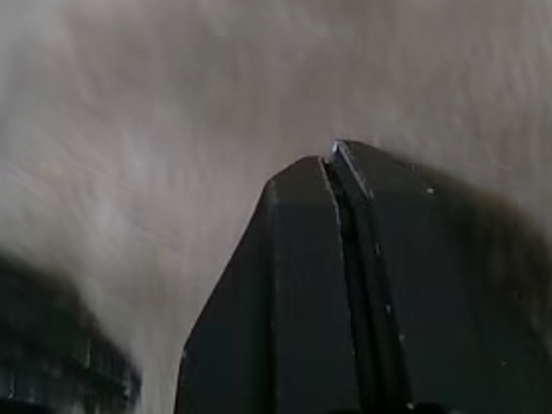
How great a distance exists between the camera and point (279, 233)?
0.241ft

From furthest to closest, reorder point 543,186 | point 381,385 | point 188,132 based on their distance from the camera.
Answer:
point 188,132 → point 543,186 → point 381,385

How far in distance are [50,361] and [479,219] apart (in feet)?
0.20

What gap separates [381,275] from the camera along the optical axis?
6.9cm

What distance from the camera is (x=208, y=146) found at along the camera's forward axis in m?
0.12

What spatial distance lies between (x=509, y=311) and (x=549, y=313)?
14mm

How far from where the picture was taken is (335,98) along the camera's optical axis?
0.367 feet

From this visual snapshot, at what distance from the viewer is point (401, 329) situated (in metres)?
0.06

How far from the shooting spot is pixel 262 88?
12.0 centimetres

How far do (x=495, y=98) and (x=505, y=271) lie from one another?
24mm

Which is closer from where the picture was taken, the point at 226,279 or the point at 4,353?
the point at 226,279

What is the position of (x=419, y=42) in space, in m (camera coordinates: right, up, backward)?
(0.020, 0.023, -0.110)

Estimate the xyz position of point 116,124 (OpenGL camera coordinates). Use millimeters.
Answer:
(-28, 14, -135)

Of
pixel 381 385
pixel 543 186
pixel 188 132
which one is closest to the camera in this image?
pixel 381 385

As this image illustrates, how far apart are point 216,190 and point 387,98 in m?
0.03

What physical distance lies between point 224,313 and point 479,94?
4.7 centimetres

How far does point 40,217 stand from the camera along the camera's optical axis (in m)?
0.14

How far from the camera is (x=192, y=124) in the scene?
0.12 metres

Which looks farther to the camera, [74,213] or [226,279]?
[74,213]

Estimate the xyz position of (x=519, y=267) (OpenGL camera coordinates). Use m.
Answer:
(0.025, -0.006, -0.083)

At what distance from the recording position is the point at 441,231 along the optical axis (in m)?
0.07
